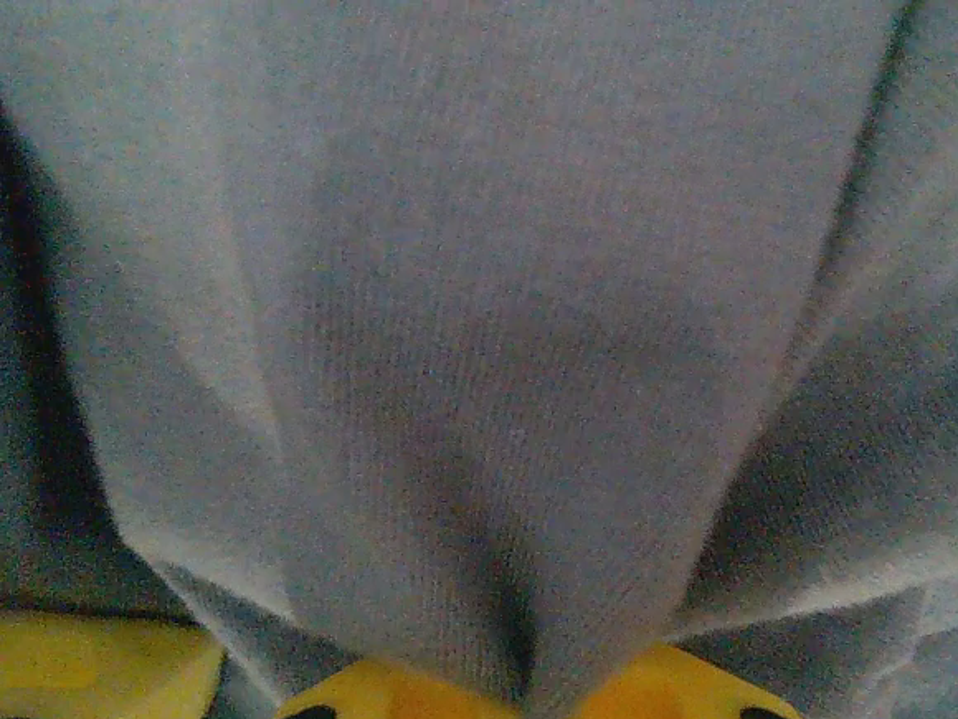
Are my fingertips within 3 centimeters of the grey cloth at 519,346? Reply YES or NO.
NO
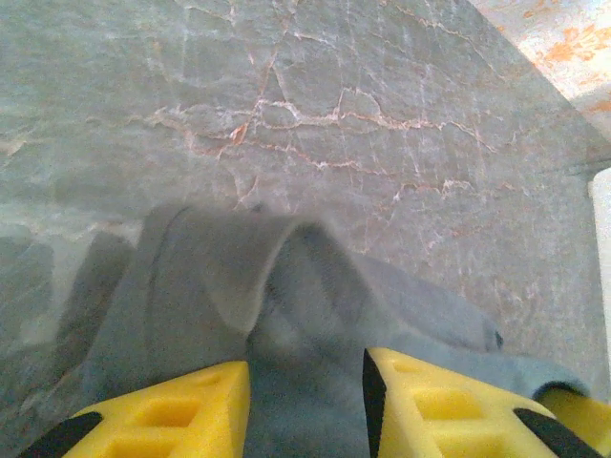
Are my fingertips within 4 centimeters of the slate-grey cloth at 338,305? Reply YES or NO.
NO
